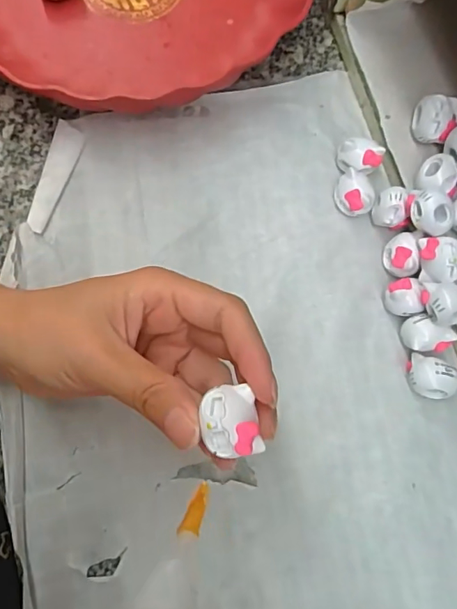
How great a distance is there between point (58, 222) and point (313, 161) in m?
0.16

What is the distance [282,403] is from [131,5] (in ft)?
0.88

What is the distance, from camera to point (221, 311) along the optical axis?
18.3 cm

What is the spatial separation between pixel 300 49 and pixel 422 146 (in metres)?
0.10

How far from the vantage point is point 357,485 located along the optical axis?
0.25 m

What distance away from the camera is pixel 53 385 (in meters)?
0.19

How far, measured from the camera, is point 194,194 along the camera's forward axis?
28.4cm

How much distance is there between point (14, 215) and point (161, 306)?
5.67 inches

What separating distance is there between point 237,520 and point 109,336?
5.04 inches

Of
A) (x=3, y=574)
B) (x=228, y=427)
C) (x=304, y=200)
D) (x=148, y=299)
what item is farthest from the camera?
(x=304, y=200)

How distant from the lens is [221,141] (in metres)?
0.29

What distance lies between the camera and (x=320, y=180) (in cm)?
29.1

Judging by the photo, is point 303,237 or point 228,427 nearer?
point 228,427

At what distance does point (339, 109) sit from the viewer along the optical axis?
300 mm

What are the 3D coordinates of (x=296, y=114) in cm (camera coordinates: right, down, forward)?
(4.2, -11.7, 29.9)

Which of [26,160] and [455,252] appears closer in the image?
[455,252]

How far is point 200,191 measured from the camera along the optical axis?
0.28 m

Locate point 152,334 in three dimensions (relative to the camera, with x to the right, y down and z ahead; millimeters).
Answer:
(-32, 13, 205)

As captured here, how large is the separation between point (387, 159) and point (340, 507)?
0.20 m

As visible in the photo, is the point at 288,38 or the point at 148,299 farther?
the point at 288,38

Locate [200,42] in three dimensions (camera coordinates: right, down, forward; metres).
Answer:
(-0.018, -0.168, 0.311)

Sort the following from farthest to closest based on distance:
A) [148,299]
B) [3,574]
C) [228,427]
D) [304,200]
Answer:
1. [304,200]
2. [3,574]
3. [148,299]
4. [228,427]

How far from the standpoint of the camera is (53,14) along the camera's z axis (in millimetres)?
316
